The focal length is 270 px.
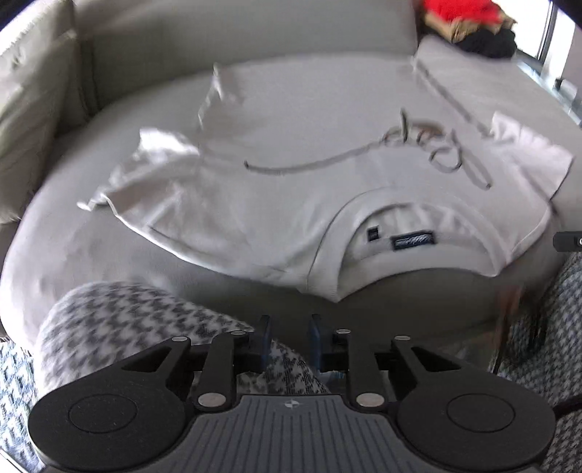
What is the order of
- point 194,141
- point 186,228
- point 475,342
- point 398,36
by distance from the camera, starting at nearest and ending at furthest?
point 475,342
point 186,228
point 194,141
point 398,36

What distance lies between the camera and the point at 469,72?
0.360m

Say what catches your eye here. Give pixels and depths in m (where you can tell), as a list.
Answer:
- houndstooth-clad knee (120, 320)
- grey sofa seat (87, 240): 0.210 m
- white T-shirt (291, 196): 0.218 m
- sofa backrest (236, 39): 0.466 m

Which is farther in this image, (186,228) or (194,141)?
(194,141)

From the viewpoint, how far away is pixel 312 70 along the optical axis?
0.412 m

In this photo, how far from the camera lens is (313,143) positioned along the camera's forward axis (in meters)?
0.264

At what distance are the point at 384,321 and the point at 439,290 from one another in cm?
4.4

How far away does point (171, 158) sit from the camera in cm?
27.7

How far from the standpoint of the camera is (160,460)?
0.038 meters

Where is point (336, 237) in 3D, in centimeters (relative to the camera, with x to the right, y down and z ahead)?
(3.1, -1.3, 18.7)

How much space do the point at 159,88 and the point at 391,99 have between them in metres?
0.478

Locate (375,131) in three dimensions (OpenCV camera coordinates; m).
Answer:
(0.094, -0.138, 0.270)

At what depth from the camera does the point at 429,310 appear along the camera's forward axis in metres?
0.153

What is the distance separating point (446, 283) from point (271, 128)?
0.816 ft

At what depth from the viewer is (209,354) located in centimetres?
8.1

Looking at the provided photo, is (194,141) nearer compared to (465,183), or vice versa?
(465,183)

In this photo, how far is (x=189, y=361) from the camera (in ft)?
0.278

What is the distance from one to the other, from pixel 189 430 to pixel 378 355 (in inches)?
2.58
